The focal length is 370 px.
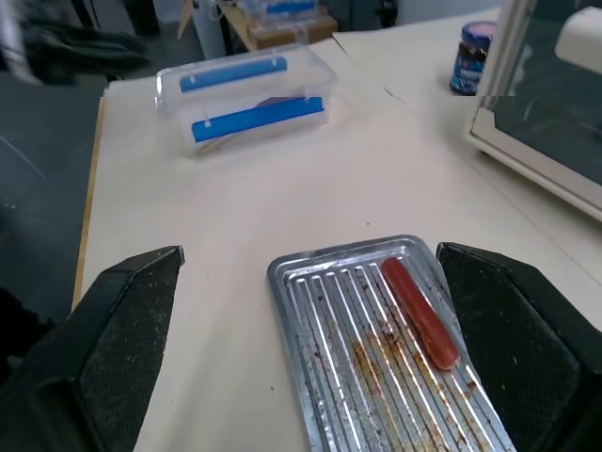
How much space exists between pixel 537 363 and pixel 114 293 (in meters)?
0.076

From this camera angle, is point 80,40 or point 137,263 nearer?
point 137,263

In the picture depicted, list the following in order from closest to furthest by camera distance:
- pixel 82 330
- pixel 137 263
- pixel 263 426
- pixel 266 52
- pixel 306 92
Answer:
pixel 82 330 < pixel 137 263 < pixel 263 426 < pixel 306 92 < pixel 266 52

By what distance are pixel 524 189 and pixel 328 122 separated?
0.240 meters

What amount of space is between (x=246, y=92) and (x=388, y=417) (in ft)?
1.510

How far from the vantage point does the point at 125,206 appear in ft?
1.292

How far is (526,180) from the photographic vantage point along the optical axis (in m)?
0.387

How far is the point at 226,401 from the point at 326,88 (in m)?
0.366

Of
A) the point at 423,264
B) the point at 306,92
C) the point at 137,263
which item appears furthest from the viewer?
the point at 306,92

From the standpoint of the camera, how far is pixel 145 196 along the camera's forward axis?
405 millimetres

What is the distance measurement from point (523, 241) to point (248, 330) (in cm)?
25.0

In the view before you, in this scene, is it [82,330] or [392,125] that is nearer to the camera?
[82,330]

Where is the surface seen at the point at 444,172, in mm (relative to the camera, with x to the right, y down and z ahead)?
(161, -56, 404)

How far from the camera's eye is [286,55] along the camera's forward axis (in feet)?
1.743

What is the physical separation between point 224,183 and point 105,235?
0.429ft

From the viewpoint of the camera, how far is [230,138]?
44.0 cm

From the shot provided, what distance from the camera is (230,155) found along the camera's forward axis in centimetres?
44.8

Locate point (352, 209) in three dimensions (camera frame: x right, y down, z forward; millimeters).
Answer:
(55, -14, 369)

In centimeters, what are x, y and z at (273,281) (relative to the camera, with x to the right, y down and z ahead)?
(-1.9, 4.6, 30.2)

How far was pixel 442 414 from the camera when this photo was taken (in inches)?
9.09

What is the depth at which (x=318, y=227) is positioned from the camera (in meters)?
0.354

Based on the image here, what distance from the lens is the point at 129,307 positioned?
7.0 cm

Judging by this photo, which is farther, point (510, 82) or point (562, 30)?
point (510, 82)
